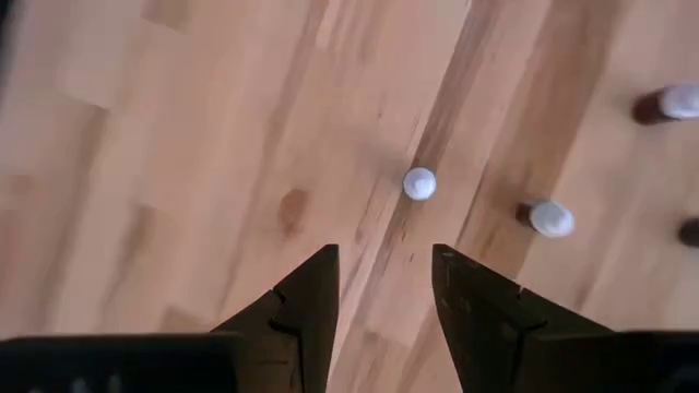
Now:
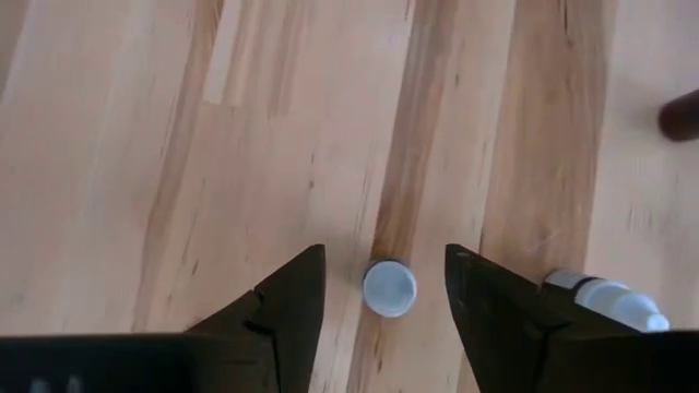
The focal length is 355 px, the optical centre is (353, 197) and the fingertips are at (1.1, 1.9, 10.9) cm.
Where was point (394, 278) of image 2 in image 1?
[422, 179]
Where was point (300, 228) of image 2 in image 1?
[366, 145]
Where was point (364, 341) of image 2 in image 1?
[396, 219]
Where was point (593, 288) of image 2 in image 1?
[540, 204]
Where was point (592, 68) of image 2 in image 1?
[597, 57]
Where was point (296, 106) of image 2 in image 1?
[378, 57]
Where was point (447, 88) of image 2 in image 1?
[485, 61]
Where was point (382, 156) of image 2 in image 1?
[430, 102]
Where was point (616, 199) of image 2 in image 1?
[585, 156]
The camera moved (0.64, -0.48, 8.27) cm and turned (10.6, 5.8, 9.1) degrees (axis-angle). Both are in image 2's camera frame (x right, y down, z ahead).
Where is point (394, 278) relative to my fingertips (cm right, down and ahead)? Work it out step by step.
In image 1: (422, 179)
Lens distortion: small
Without the rotation = (422, 179) rotated by (-10.6, -5.8, -9.1) degrees = (387, 237)
Parallax in y = 237 − 278 = -41 px
Pixels from centre = 237 − 197 = 40 px
Depth = (focal length × move down − pixels from centre × move ahead) ÷ parallax = (355 × (-0.48) − 40 × 8.27) ÷ (-41) = (-170.4 − 330.8) ÷ (-41) = -501.2 ÷ (-41) = 12.2 cm
Right of the camera = (x − centre x) × depth ÷ focal length = (394 − 353) × 12.2 ÷ 355 = 1.4 cm
Down from the camera = (y − centre y) × depth ÷ focal length = (278 − 197) × 12.2 ÷ 355 = 2.8 cm
From the fingertips = (right, down, depth) − fingertips = (1.4, 2.8, 12.2) − (1.1, 1.9, 10.9) = (0.3, 0.9, 1.3) cm
Between the fingers? maybe
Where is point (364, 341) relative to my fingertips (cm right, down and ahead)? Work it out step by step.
In image 1: (396, 219)
Lens distortion: small
Without the rotation = (396, 219) rotated by (-10.6, -5.8, -9.1) degrees = (369, 281)
Parallax in y = 281 − 341 = -60 px
Pixels from centre = 281 − 197 = 84 px
Depth = (focal length × move down − pixels from centre × move ahead) ÷ parallax = (355 × (-0.48) − 84 × 8.27) ÷ (-60) = (-170.4 − 694.68) ÷ (-60) = -865.08 ÷ (-60) = 14.4 cm
Right of the camera = (x − centre x) × depth ÷ focal length = (364 − 353) × 14.4 ÷ 355 = 0.4 cm
Down from the camera = (y − centre y) × depth ÷ focal length = (341 − 197) × 14.4 ÷ 355 = 5.8 cm
From the fingertips = (right, down, depth) − fingertips = (0.4, 5.8, 14.4) − (1.1, 1.9, 10.9) = (-0.7, 3.9, 3.5) cm
Between the fingers? no
